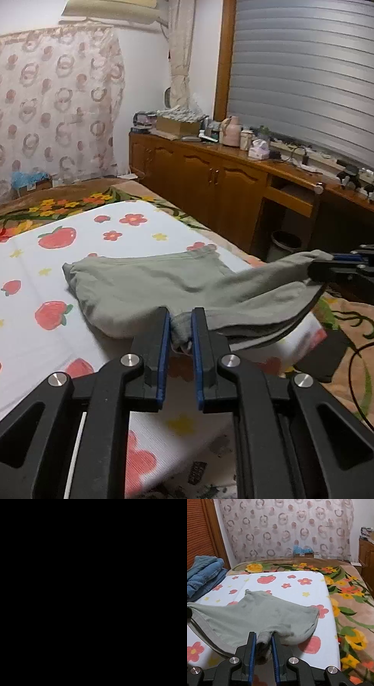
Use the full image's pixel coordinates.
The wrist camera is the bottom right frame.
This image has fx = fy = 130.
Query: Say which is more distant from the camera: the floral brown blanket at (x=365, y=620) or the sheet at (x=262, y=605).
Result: floral brown blanket
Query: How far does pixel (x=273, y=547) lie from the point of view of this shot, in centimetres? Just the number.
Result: 209.4
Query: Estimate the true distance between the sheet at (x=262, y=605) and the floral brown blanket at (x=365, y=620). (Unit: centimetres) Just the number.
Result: 60.7
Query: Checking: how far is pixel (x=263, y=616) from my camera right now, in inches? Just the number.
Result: 9.5
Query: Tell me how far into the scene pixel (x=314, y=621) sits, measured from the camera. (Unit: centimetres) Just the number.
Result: 28.0
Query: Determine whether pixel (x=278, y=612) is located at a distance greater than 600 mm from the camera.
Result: No.
